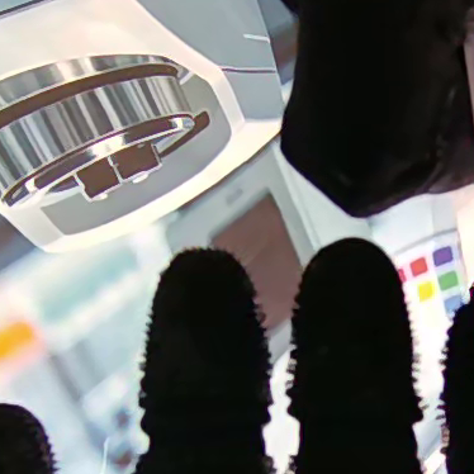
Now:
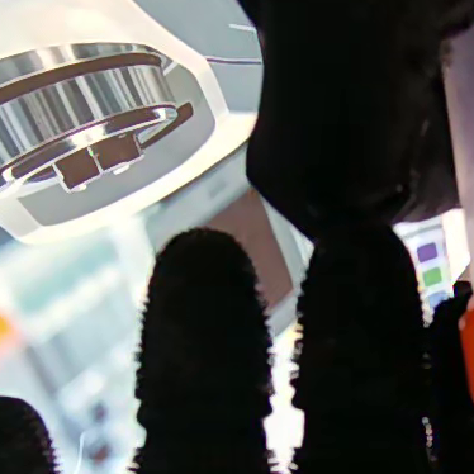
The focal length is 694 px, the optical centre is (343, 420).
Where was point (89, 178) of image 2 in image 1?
[109, 187]
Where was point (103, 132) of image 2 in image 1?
[122, 142]
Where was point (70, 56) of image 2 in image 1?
[89, 68]
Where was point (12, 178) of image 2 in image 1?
[34, 188]
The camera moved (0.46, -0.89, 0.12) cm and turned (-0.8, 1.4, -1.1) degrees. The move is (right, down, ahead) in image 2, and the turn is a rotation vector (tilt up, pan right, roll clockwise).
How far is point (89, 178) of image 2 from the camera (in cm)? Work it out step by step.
Same point in image 1: (109, 187)
Lens distortion: small
Corrected for the turn = (109, 187) rotated by (0.8, -1.4, 1.1) degrees = (93, 169)
Disparity in y = 169 - 178 = -9 px, too small to triangulate
Depth by eye ≈ 70.7 cm
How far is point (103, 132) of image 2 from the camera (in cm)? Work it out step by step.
Same point in image 1: (122, 142)
Lens distortion: small
Corrected for the turn = (122, 142) rotated by (0.8, -1.4, 1.1) degrees = (107, 124)
Disparity in y = 124 - 132 = -8 px, too small to triangulate
Depth by eye ≈ 72.5 cm
